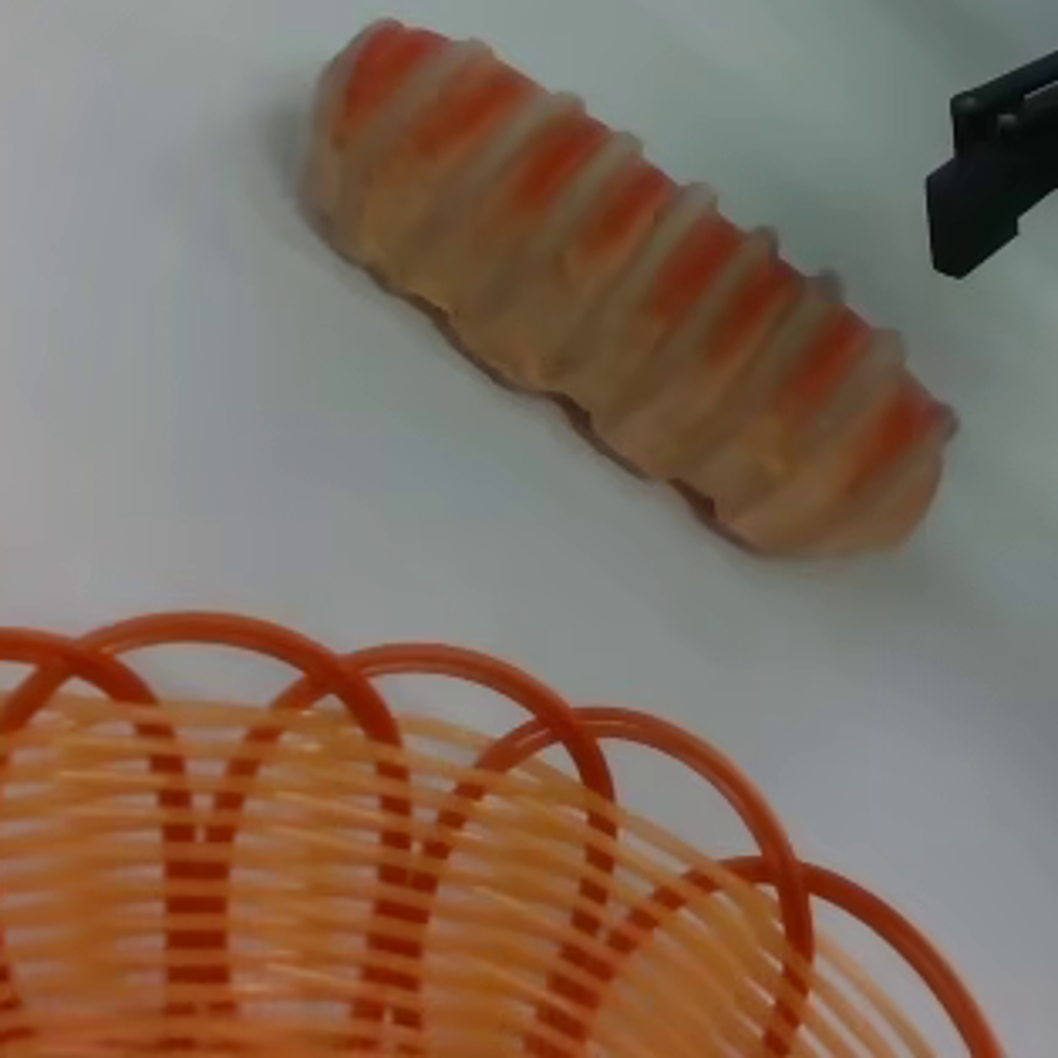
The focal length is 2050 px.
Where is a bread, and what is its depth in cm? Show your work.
Position in the image: (625, 288)
Edges: (319, 84), (924, 512)
Size in the image = sqrt((924 - 319)**2 + (512 - 84)**2) = 741 px
True size ~ 13.6 cm
Distance = focal length * true size / size in the image = 2050 * 13.6 / 741 = 37.6 cm
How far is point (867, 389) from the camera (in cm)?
37.0
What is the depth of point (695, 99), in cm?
50.5
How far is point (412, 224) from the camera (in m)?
0.372
